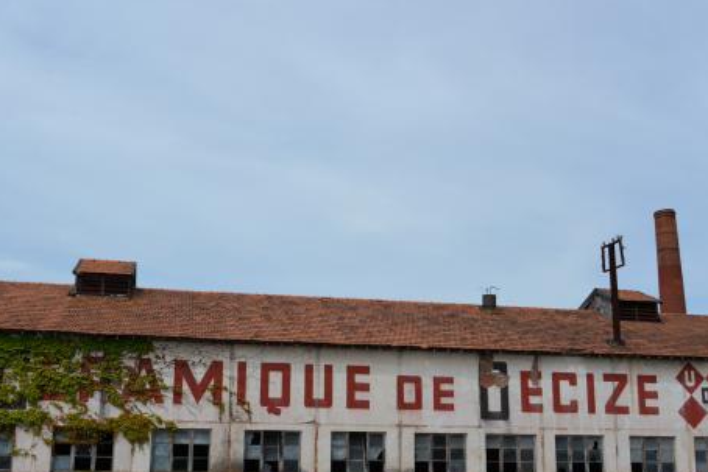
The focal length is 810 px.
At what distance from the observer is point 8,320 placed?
25301 mm

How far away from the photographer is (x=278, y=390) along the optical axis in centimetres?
2624

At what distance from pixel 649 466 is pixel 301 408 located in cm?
1239

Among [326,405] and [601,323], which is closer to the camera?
[326,405]

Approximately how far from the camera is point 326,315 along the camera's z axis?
2952 cm

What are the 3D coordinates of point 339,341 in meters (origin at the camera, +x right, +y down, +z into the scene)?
(-0.50, 3.55, 27.09)

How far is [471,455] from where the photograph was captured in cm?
2706

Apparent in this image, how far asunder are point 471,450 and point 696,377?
8.95 meters

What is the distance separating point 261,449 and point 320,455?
1.91m

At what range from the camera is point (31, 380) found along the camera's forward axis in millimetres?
24496

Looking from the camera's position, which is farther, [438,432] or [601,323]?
[601,323]

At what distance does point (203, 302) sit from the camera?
29.6 metres

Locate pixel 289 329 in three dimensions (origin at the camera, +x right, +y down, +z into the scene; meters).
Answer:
(-2.21, 3.20, 27.62)

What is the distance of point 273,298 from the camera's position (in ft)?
101

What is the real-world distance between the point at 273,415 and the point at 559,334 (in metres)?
11.3

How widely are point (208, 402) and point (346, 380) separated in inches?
181

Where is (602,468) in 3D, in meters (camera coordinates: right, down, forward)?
(8.50, 7.97, 28.12)

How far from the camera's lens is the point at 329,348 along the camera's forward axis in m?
27.0

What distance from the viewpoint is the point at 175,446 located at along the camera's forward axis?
25.1 meters

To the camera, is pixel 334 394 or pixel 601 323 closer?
pixel 334 394

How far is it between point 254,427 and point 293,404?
1461mm
